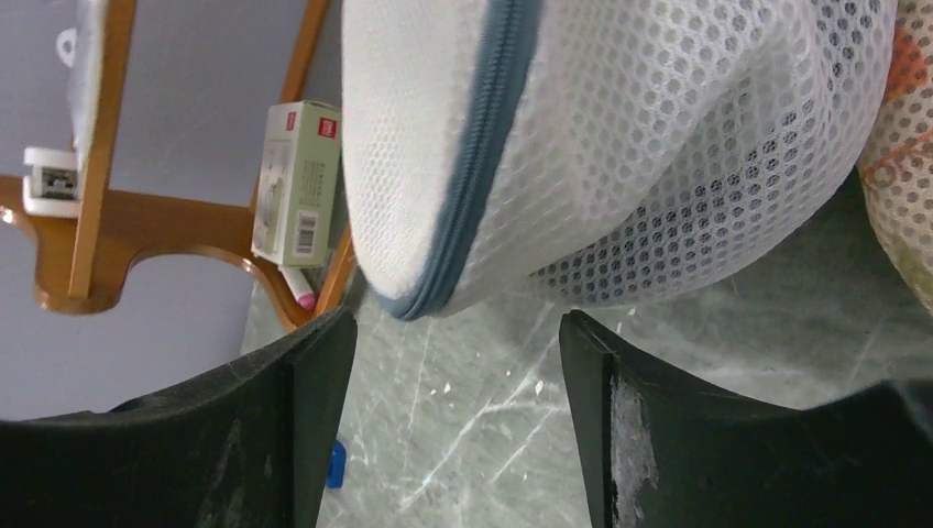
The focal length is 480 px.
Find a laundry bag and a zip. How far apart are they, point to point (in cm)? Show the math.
Laundry bag: at (597, 143), depth ≈ 9.4 cm
Zip: at (509, 35), depth ≈ 8.7 cm
Gap across the image ≈ 2.5 cm
Depth gap = 9.4 - 8.7 = 0.7 cm
Straight-line distance = √(gap across the image² + depth gap²) = √(2.5² + 0.7²) = 2.6 cm
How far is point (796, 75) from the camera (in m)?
0.094
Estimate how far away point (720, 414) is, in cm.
6.6
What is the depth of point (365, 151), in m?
0.197
